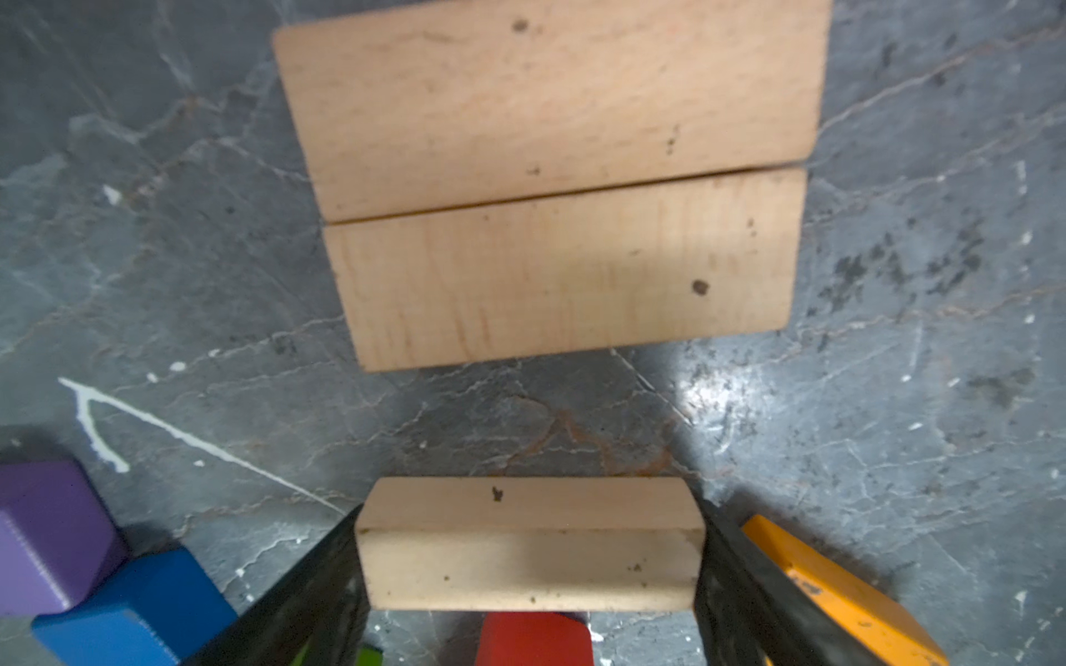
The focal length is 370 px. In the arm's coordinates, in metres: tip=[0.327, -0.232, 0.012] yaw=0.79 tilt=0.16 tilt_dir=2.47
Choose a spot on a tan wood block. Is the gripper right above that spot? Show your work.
Tan wood block: pixel (531, 548)
Where the gripper would land: (528, 532)
Offset right in the image ≈ 0.001 m
Offset up in the image ≈ 0.008 m, ignoring height (the point only appears below the landing spot because of the viewpoint)
Image right, in the arm's axes = (cos(yaw), sin(yaw)) = (cos(0.79), sin(0.79)) = (0.704, 0.710)
Image up, in the arm's axes = (-sin(yaw), cos(yaw)) = (-0.710, 0.704)
Move = offset right * image right + offset up * image up = 0.001 * (0.704, 0.710) + 0.008 * (-0.710, 0.704) = (-0.005, 0.006) m
Goal = tip + move = (0.327, -0.232) + (-0.005, 0.006) = (0.322, -0.226) m
Distance to move = sqrt((-0.005)^2 + 0.006^2) = 0.008 m
Lined up (within 0.02 m)? 0.008 < 0.02, so yes
